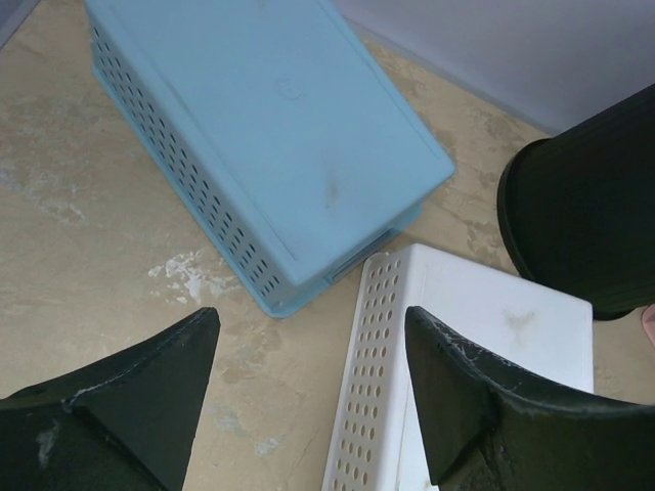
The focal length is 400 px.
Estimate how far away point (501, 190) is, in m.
0.465
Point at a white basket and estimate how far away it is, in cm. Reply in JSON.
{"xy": [537, 326], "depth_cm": 33.3}
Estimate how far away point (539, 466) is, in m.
0.057
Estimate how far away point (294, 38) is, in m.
0.331
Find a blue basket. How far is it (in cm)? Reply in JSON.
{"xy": [276, 127], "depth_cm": 30.4}
